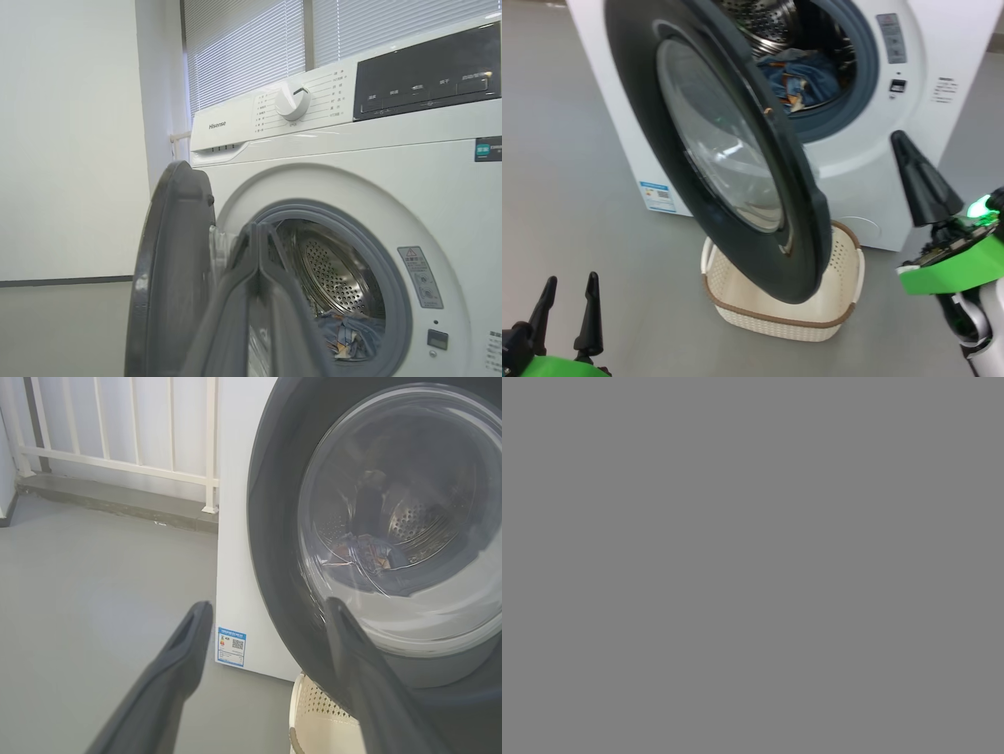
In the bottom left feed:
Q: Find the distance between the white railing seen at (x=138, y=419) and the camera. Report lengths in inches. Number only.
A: 45.7
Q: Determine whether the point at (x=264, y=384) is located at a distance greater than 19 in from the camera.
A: No.
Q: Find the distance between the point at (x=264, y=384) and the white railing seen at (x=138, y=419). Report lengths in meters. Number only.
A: 0.978
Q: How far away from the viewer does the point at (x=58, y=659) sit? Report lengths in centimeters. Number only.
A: 69.2
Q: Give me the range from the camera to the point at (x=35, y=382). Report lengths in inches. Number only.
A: 46.7
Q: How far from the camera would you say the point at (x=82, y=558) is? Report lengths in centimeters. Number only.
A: 110.9
